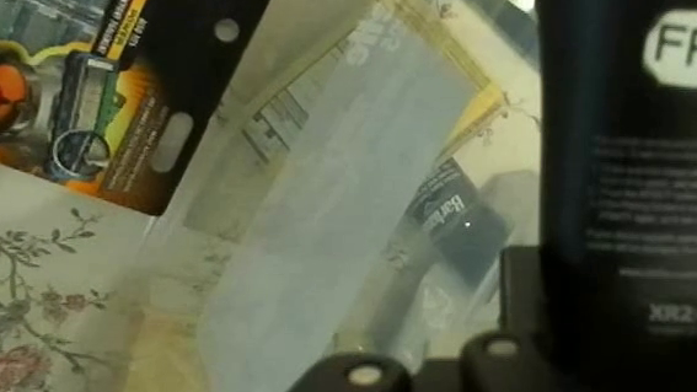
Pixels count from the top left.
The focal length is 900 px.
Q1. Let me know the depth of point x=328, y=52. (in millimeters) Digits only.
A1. 442

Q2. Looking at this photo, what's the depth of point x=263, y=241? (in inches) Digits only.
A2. 14.1

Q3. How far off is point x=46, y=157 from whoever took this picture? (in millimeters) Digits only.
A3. 442

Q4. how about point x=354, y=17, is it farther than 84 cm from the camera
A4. no

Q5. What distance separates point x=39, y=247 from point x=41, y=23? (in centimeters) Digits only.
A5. 11.9

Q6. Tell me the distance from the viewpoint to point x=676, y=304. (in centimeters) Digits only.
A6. 14.0

